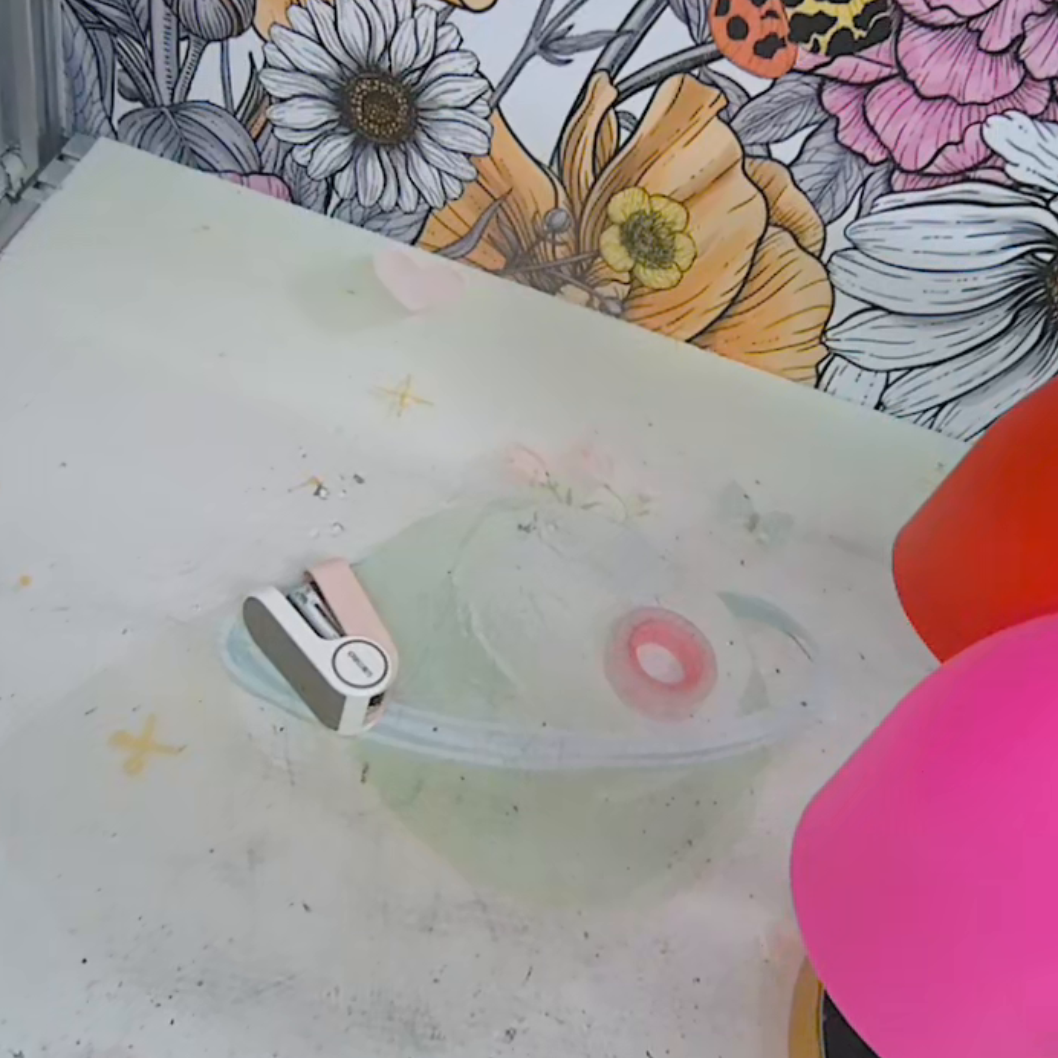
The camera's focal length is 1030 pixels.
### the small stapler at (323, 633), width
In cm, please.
4.1

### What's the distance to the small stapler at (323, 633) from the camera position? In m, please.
0.394

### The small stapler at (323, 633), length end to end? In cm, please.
6.0

